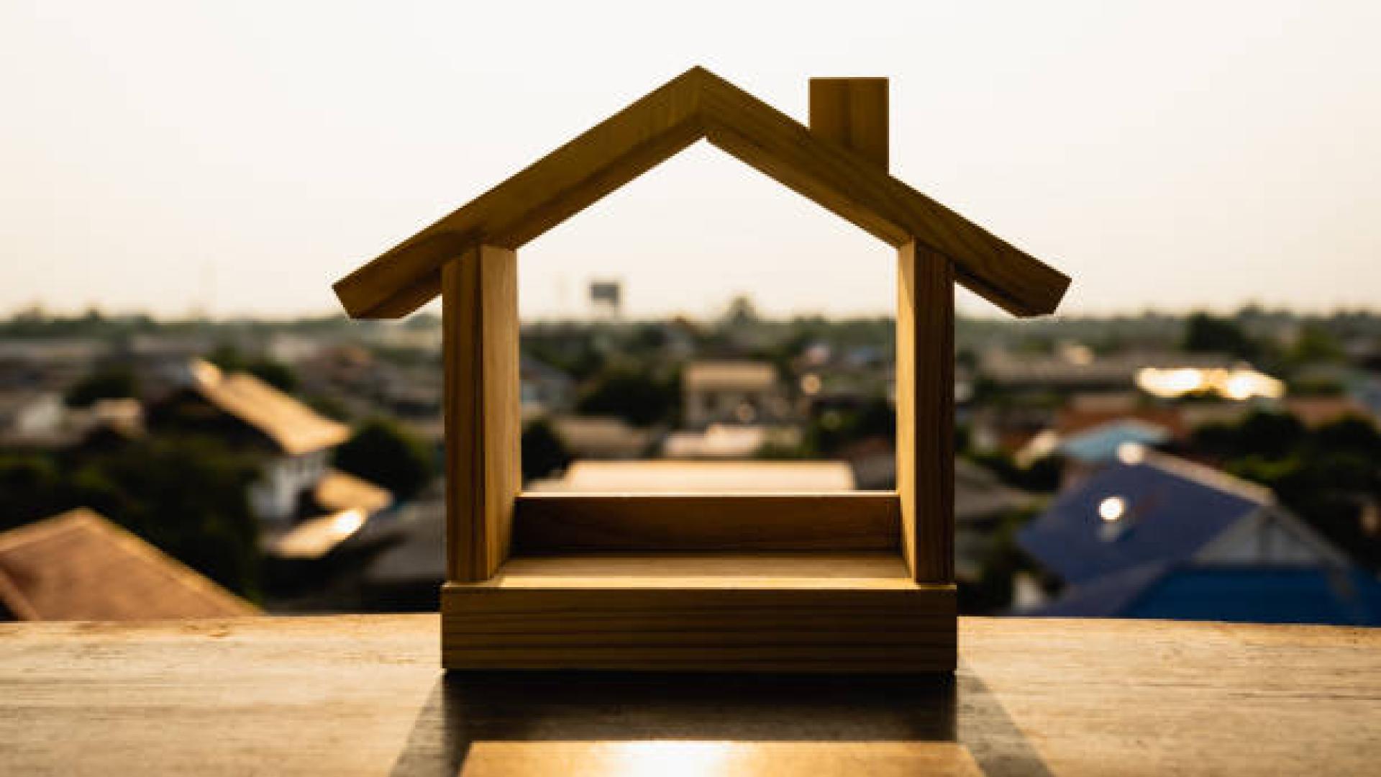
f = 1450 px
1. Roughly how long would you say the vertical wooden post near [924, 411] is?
About 8.2 cm
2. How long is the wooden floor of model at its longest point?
About 12.5 cm
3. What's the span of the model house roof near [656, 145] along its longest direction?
About 17.4 cm
